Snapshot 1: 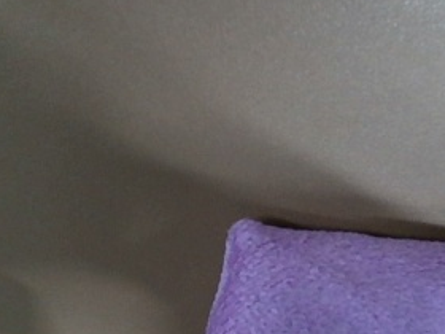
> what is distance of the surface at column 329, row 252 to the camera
15.2 cm
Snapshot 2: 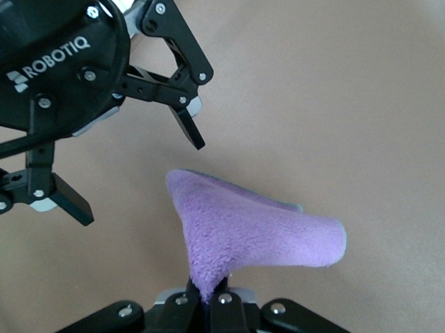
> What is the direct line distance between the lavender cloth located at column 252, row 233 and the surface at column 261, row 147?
30.2 cm
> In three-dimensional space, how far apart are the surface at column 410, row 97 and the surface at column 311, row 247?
34.1 cm
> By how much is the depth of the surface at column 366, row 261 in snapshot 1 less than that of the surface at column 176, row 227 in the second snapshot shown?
30.0 cm
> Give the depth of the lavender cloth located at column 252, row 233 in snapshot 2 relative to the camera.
14.9 cm
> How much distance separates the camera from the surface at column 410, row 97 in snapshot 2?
40.3 cm
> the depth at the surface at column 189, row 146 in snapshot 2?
46.7 cm
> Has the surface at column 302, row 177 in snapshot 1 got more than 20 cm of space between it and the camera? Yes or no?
no
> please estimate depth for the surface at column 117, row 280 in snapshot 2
45.9 cm
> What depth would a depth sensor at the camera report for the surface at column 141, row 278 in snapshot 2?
45.1 cm
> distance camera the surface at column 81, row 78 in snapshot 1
15.1 cm
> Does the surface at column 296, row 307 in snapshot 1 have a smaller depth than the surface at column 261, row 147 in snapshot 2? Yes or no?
yes
